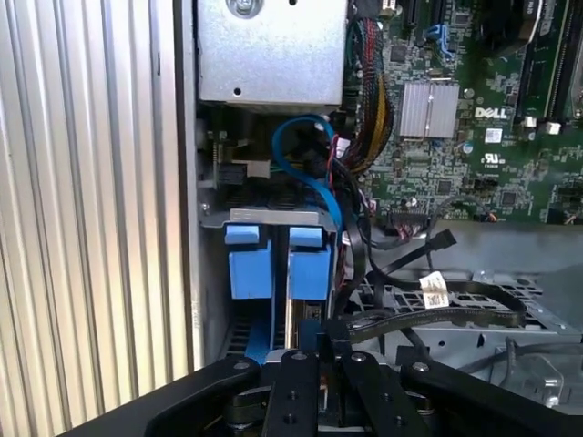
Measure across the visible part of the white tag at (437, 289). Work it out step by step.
Actual span ≈ 1.5 cm
Endpoints: (423, 292), (447, 287)
Apparent span = sqrt((447 - 423)^2 + (292 - 287)^2) = 25 px
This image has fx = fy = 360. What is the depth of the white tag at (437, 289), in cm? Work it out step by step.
Distance from the camera = focal length * actual span / apparent span = 360 * 1.5 / 25 = 21.6 cm
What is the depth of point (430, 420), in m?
0.09
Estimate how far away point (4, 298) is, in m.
0.36
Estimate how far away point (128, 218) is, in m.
0.34
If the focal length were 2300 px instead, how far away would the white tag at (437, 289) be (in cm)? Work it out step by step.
Distance from the camera = focal length * actual span / apparent span = 2300 * 1.5 / 25 = 138.0 cm
